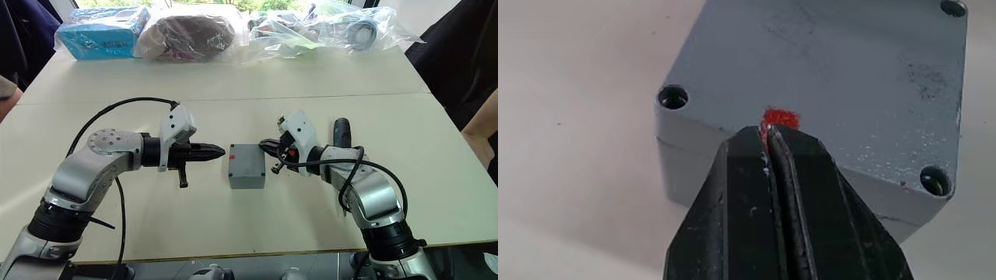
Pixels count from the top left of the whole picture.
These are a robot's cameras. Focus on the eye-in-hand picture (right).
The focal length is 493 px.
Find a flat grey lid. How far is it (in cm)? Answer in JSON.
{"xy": [829, 53], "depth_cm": 13.6}
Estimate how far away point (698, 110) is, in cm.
12.4
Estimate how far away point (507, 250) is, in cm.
15.7
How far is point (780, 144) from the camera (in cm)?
8.6
